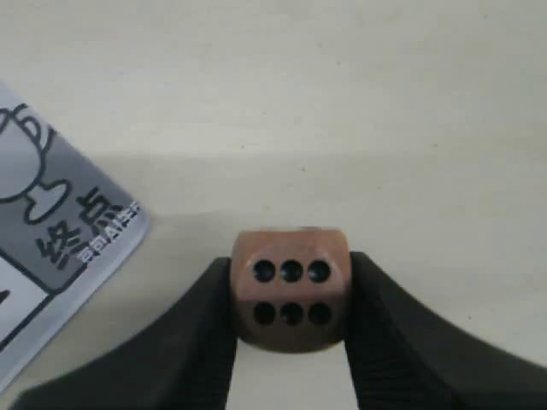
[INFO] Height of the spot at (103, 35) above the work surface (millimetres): 0
